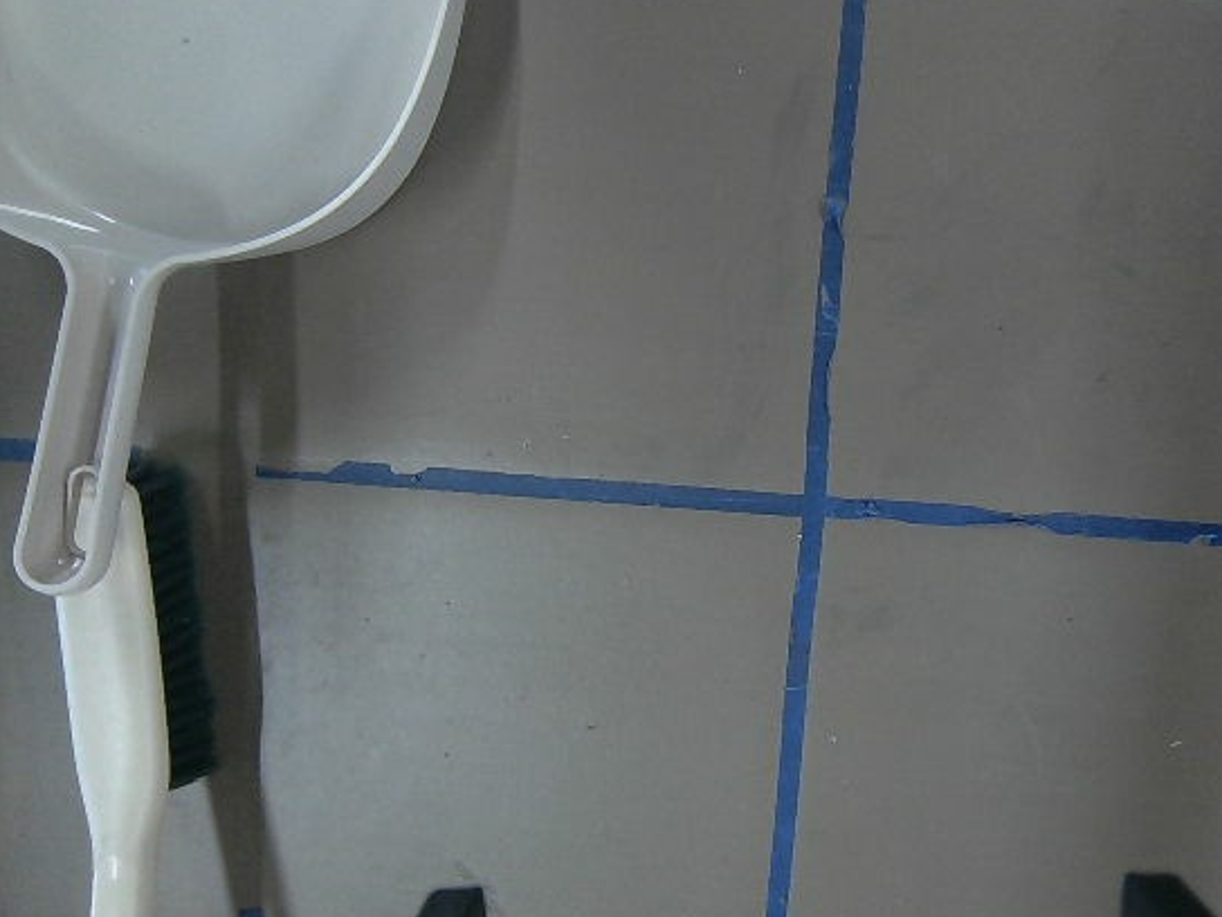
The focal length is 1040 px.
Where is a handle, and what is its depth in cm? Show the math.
Pixel: (93, 394)
Edges: (48, 591), (116, 254)
Apparent span = √((116 − 48)² + (591 − 254)²) = 344 px
Physical span ≈ 12.8 cm
Depth = focal length × physical span ÷ apparent span = 1040 × 12.8 ÷ 344 = 38.7 cm
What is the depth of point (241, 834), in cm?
48.5
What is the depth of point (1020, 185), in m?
0.452
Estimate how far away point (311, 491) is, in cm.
46.5
